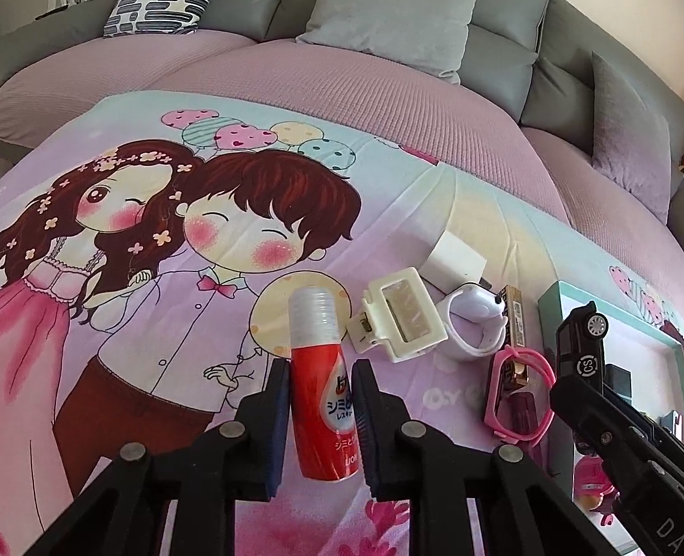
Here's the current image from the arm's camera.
The z-distance from the camera to the point at (578, 136) is 699 mm.
Relative to the camera, the point at (299, 499) sits at a depth of 132 mm.
Of the point at (235, 233) and the point at (498, 129), nearest the camera position is the point at (235, 233).
The picture puts the point at (326, 323) at a depth of 119 mm.
The straight-line distance between the point at (578, 136) and the point at (326, 323) is 1012 mm.
Compared with the point at (206, 472), the point at (186, 326) is farther from the lens by 115 mm.
The actual distance between the point at (206, 472) and the point at (186, 326) is close to 132 mm.
